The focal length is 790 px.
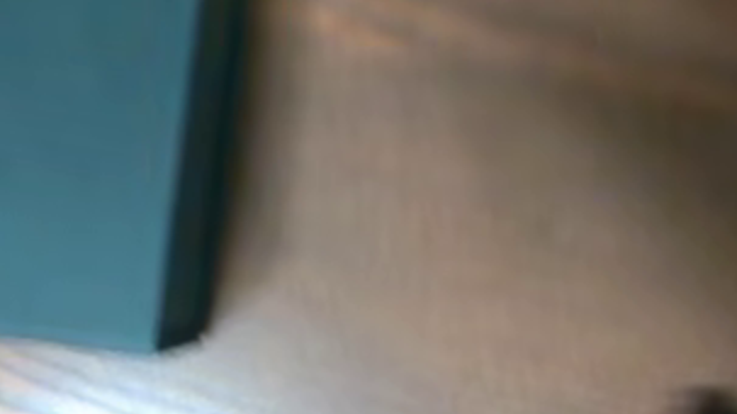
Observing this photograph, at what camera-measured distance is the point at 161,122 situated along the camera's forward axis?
0.777 feet

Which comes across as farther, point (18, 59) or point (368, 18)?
point (368, 18)

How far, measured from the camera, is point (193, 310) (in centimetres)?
28.6

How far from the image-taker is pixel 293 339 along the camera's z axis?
0.311 metres

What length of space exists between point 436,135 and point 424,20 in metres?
0.048

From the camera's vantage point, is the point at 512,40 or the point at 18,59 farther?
the point at 512,40

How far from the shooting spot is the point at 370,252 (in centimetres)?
31.6

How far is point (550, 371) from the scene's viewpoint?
311 millimetres

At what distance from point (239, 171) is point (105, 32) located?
0.309 feet

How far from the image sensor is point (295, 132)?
0.322m

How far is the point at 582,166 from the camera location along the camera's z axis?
1.053 feet

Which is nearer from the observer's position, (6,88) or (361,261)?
(6,88)

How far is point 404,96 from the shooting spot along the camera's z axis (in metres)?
0.324

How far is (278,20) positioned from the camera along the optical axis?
327mm

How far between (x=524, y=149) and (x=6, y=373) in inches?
8.93

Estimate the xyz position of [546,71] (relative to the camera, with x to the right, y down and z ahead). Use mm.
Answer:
(70, -55, 326)

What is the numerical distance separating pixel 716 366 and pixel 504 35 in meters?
0.149

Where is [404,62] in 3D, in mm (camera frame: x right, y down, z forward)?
(14, -60, 326)

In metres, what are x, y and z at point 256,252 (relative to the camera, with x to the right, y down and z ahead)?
(-0.045, 0.018, 0.315)

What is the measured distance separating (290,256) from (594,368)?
0.402 feet
